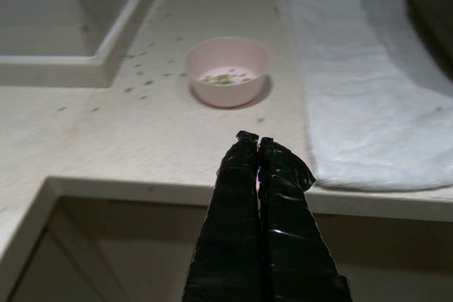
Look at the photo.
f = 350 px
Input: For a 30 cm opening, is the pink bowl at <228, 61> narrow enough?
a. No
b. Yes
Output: b. Yes
